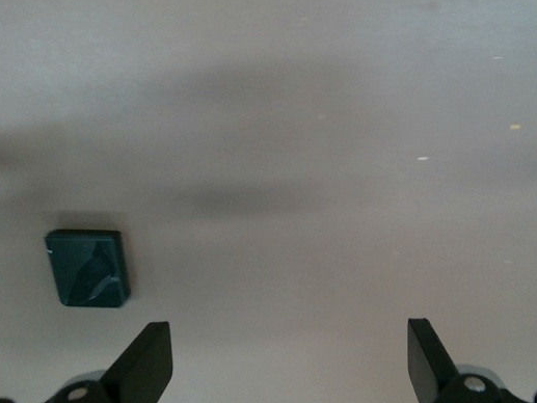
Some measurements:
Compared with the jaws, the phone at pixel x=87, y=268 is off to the left.
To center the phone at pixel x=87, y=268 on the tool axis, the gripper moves 21.7 cm to the left and 5.6 cm down.
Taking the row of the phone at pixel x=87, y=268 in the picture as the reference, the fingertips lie below it.
